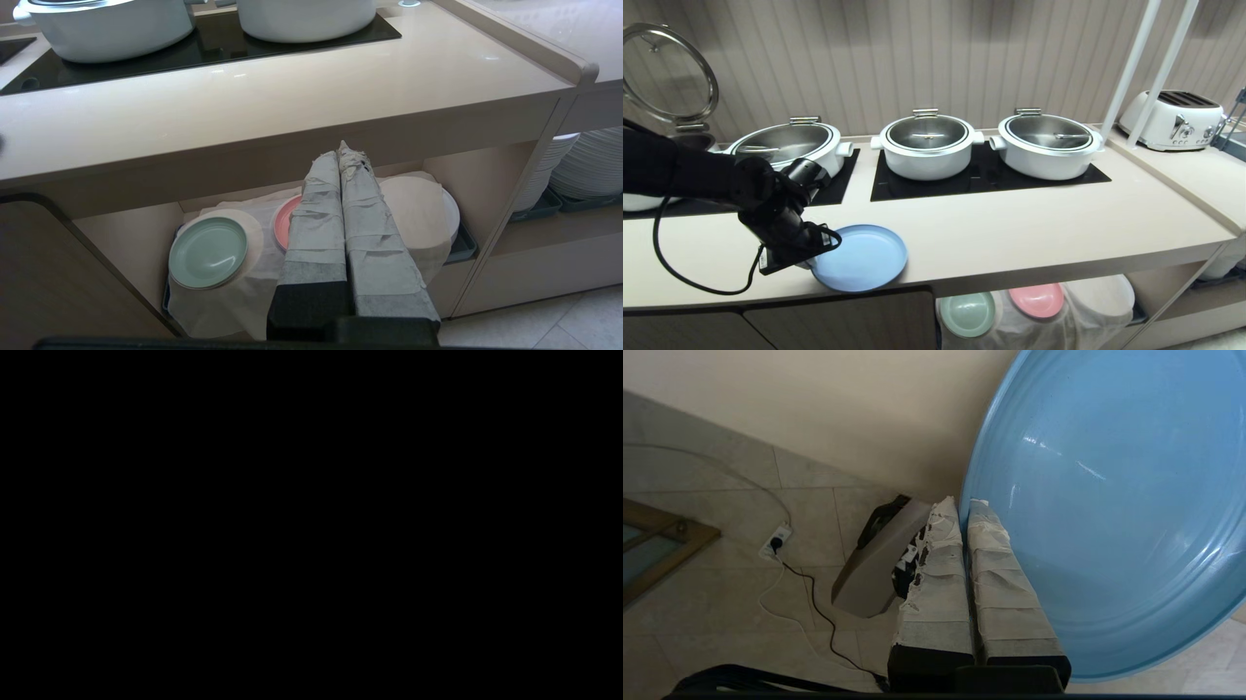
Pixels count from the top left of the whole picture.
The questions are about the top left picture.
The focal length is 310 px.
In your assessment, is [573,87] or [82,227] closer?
[573,87]

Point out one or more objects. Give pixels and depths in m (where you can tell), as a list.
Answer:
- counter [292,112]: 0.453 m
- pale green plate [208,252]: 0.767 m
- pink plate [281,223]

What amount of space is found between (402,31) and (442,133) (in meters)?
0.31

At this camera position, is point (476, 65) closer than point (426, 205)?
Yes

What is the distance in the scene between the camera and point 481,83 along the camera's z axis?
0.47 m

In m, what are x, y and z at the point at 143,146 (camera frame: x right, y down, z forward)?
(-0.230, -0.042, 0.419)

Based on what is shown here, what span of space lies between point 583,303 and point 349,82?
1.22 m

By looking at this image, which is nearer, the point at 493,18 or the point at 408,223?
the point at 493,18

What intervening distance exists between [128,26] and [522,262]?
111.6cm

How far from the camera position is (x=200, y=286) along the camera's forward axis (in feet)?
2.29

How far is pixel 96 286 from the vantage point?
57.2 cm

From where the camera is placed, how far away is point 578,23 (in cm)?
63.3

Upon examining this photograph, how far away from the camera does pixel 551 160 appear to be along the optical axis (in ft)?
2.42

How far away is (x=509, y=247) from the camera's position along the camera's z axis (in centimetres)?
81.6

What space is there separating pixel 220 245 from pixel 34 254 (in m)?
0.36

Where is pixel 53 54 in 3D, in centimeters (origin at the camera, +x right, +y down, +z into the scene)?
(-60.6, -28.7, 71.1)

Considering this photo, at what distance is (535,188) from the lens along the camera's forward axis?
80.8 cm

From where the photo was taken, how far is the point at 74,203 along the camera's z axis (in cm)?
43.8
